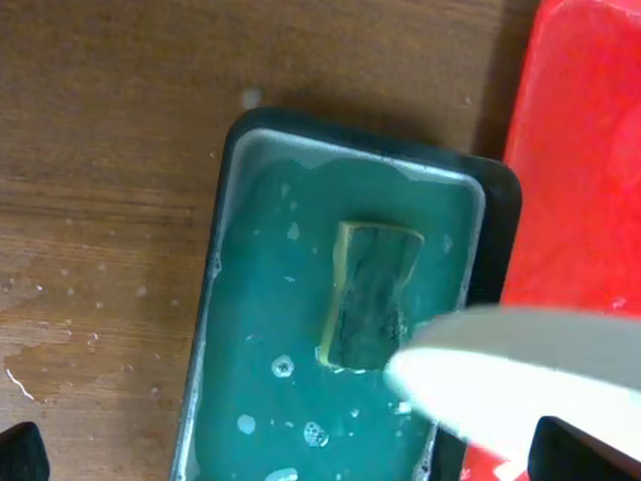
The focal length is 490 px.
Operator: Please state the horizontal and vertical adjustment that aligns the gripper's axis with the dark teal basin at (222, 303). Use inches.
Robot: 1.8 inches left; 3.3 inches down
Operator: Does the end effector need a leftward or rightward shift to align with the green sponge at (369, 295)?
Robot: right
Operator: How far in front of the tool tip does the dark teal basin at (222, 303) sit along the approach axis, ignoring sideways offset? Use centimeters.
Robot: 20.3 centimeters
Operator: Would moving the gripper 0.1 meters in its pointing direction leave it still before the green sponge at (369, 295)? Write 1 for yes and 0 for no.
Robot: 1
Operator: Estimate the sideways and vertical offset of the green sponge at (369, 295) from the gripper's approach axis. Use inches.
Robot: 1.9 inches right; 3.1 inches down
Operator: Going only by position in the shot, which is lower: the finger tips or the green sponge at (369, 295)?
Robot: the finger tips
